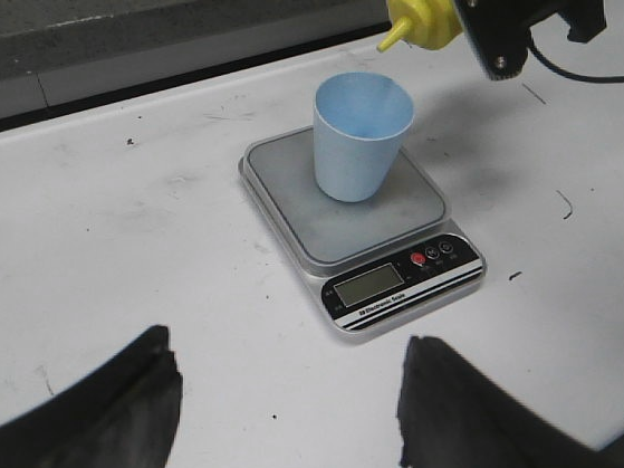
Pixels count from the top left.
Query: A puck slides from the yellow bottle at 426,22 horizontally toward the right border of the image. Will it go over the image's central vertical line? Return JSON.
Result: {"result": "no"}
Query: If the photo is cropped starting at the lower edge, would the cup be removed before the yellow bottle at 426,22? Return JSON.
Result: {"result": "yes"}
